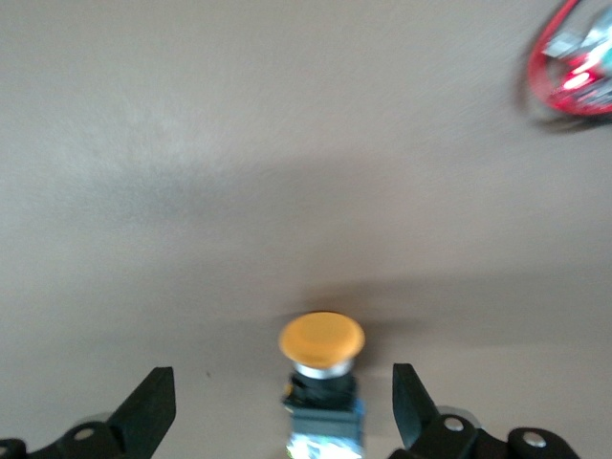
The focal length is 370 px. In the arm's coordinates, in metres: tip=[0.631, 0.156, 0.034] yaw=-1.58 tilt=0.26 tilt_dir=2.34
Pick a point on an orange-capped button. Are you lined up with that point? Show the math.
Orange-capped button: pixel (323, 341)
Going straight down, the gripper lands at: (291, 358)
Error right in the image ≈ 0.015 m
Error up in the image ≈ 0.007 m
Image right, in the arm's axes = (cos(yaw), sin(yaw)) = (cos(-1.58), sin(-1.58)) = (-0.009, -1.000)
Image up, in the arm's axes = (-sin(yaw), cos(yaw)) = (1.000, -0.009)
Move = error right × image right + error up × image up = 0.015 × (-0.009, -1.000) + 0.007 × (1.000, -0.009) = (0.007, -0.015) m
New position = tip + move = (0.631, 0.156) + (0.007, -0.015) = (0.638, 0.141) m
Distance to move = √(0.007² + (-0.015)²) = 0.017 m
Lined up (within 0.02 m)? 0.017 < 0.02, so yes
